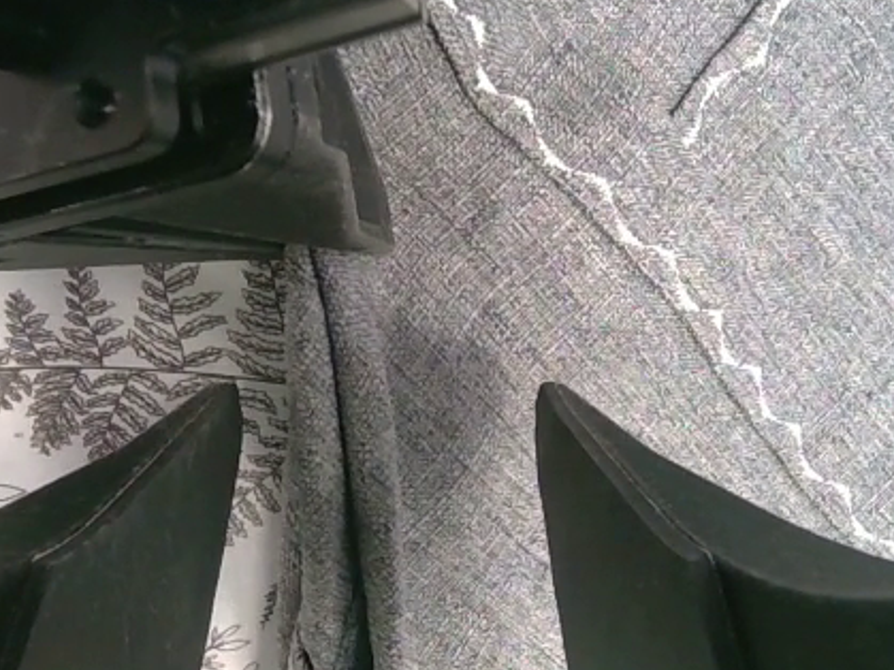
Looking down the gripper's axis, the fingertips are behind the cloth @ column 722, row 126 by 67 millimetres.
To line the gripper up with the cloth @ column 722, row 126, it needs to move 74 millimetres to the right.
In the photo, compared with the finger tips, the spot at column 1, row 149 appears higher.
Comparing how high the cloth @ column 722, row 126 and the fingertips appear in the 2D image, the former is higher.
